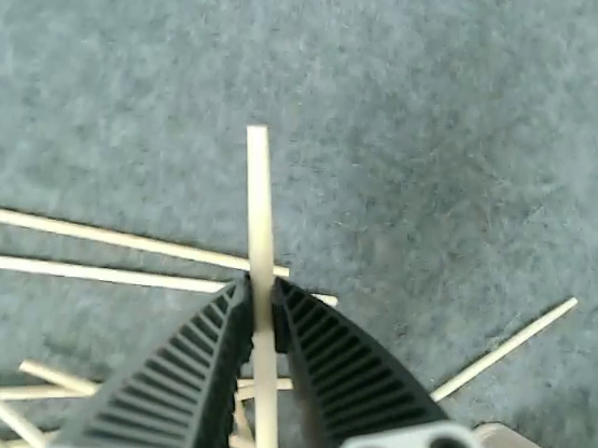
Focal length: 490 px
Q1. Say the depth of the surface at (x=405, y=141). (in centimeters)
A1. 23.0 centimeters

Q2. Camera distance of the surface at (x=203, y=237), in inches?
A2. 8.9 inches

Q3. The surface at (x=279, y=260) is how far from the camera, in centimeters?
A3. 23.5 centimeters

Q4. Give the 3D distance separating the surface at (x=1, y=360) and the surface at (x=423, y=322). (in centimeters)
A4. 20.7 centimeters

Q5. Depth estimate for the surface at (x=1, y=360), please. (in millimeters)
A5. 226 millimeters

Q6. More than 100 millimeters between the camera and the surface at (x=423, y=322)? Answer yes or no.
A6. Yes

